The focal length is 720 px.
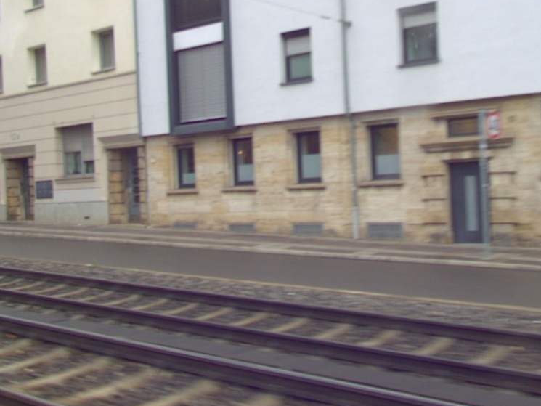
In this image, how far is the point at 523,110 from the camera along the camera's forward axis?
56.4ft

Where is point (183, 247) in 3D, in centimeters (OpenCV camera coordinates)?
(-246, 121, 2059)

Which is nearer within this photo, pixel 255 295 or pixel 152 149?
pixel 255 295

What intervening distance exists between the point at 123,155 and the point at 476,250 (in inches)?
553

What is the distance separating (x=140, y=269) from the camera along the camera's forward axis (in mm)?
15970

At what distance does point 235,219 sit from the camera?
22.9 metres

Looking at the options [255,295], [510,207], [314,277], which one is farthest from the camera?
[510,207]

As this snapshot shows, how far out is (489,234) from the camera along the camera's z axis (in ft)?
59.5

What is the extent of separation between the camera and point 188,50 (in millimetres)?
23558

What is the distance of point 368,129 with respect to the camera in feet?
66.2

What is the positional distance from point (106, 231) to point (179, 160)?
409 centimetres

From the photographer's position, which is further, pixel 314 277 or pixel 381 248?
pixel 381 248

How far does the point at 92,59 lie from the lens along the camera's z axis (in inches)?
1058

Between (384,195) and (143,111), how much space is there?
31.8 ft

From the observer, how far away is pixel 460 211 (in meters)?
18.5

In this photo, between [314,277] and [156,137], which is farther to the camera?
[156,137]

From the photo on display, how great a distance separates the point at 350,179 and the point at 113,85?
1038cm

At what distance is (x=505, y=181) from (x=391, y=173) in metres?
3.47

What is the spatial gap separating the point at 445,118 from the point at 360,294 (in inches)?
315

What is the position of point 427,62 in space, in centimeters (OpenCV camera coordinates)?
(407, -354, 1869)

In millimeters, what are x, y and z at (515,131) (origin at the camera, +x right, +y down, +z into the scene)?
(5862, -1659, 17328)

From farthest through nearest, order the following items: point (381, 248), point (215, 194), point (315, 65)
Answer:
point (215, 194) > point (315, 65) > point (381, 248)

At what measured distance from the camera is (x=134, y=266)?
1648 cm
